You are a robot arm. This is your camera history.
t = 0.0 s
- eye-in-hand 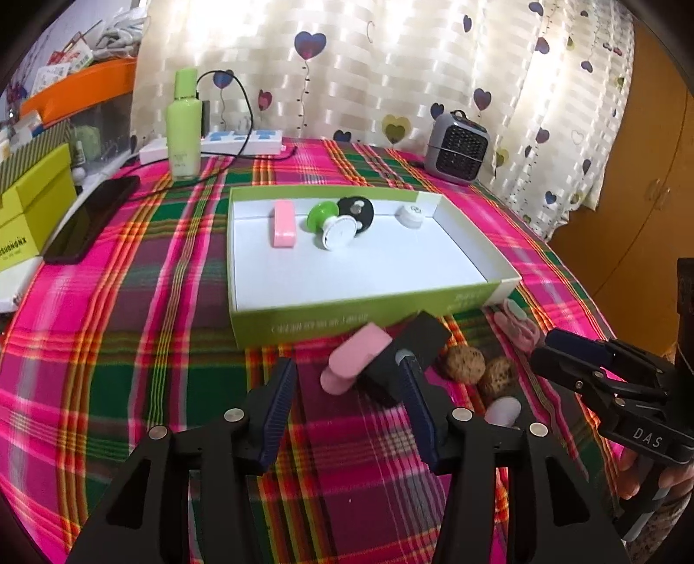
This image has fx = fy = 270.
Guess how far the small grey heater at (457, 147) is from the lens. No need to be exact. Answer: Around 40 cm
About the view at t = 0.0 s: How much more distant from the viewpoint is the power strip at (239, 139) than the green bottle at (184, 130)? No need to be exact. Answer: Around 11 cm
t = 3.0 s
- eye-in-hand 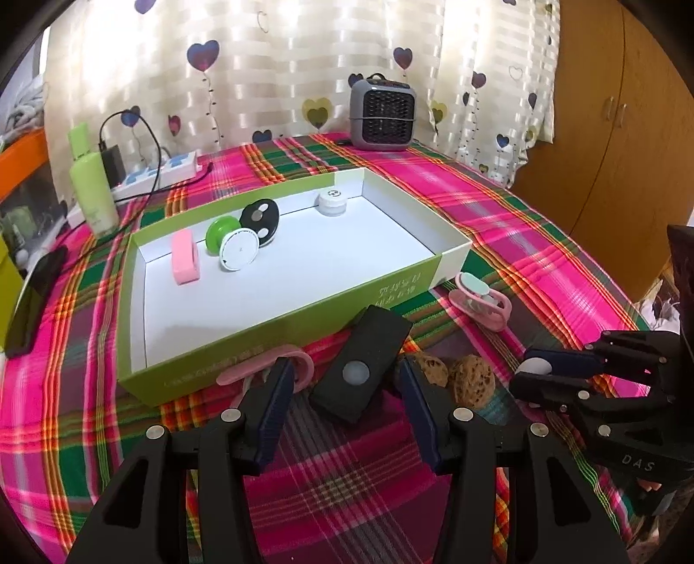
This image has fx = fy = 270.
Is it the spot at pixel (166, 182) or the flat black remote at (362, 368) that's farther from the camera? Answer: The spot at pixel (166, 182)
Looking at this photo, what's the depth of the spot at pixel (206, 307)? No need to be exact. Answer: Around 17 cm
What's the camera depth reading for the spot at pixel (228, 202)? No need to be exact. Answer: Around 21 cm
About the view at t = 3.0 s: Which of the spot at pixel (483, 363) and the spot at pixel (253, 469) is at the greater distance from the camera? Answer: The spot at pixel (483, 363)
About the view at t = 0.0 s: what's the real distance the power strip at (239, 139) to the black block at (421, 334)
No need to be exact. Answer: Around 40 cm
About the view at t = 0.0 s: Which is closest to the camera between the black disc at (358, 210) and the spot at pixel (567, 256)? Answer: The black disc at (358, 210)
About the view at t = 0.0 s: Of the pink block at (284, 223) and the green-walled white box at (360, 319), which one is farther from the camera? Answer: The pink block
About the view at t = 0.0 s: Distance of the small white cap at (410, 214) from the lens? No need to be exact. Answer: Around 27 cm
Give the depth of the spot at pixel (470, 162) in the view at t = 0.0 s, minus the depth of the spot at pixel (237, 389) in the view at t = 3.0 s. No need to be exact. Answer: 29 cm
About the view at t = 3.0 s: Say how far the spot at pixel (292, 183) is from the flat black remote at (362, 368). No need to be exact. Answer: Around 18 cm
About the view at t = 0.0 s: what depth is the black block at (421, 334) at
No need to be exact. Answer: Around 16 cm
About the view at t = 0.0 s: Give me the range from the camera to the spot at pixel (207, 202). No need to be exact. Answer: Around 25 cm
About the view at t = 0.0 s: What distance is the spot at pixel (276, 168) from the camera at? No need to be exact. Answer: Around 34 cm
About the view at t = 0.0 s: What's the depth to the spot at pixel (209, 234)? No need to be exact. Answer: Around 21 cm
